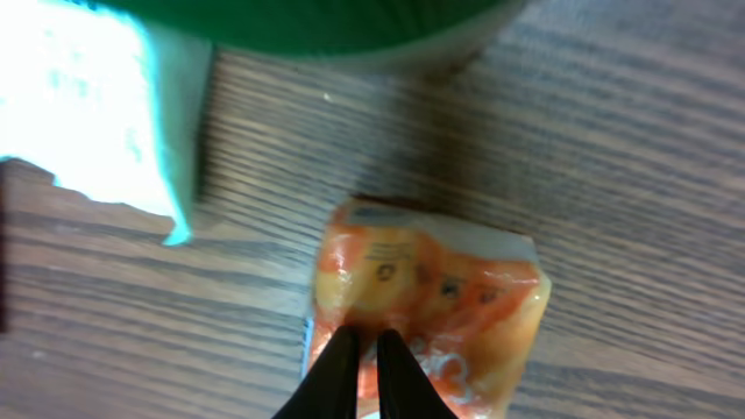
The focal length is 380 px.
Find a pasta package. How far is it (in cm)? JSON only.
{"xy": [433, 275], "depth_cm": 9.1}
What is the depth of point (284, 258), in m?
0.117
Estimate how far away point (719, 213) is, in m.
0.091
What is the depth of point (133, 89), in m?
0.083
